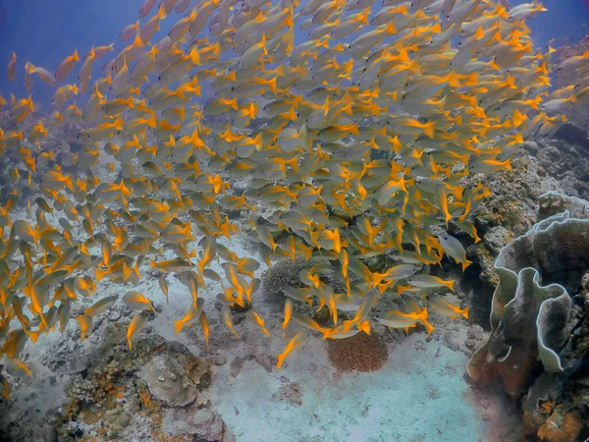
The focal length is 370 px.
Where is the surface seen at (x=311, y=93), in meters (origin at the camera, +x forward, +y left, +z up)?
(4.52, -0.21, 1.54)

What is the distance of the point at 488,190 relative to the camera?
14.6 ft

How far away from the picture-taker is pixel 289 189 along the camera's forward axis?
416 cm

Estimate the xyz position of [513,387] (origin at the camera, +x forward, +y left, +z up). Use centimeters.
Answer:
(356, -210, -159)

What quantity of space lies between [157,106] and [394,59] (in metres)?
2.81

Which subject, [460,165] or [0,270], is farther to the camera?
[460,165]

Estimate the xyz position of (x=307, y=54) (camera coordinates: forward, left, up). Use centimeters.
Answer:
(496, -18, 222)

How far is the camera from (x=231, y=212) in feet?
24.8

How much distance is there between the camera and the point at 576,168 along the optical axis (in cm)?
992

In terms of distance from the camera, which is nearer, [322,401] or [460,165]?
[322,401]

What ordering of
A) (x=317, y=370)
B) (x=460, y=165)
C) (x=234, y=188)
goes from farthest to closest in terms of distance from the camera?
(x=234, y=188) > (x=460, y=165) > (x=317, y=370)

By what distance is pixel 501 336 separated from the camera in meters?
3.55

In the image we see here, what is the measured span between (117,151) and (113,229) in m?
1.45

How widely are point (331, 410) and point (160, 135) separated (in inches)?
146

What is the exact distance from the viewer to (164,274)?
20.6 ft

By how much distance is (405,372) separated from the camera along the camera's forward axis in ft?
14.3

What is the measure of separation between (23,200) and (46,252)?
8471mm

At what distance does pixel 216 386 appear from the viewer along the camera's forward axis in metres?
4.32

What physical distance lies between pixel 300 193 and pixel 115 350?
9.27 feet

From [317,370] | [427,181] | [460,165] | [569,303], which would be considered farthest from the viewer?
[460,165]

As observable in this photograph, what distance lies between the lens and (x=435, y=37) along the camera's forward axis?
465cm

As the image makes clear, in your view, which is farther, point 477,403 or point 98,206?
point 98,206

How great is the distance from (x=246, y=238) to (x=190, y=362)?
9.66 feet
